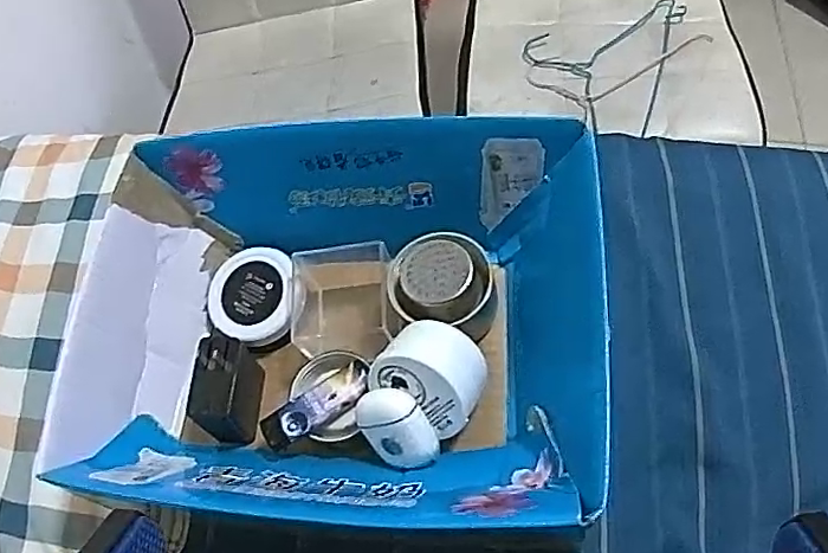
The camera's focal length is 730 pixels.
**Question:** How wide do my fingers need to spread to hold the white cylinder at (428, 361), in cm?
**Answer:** 6 cm

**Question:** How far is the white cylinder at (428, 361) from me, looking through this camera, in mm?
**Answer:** 421 mm

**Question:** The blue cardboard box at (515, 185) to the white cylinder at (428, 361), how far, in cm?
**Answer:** 14 cm

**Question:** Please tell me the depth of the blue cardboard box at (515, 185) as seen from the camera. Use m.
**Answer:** 0.48 m

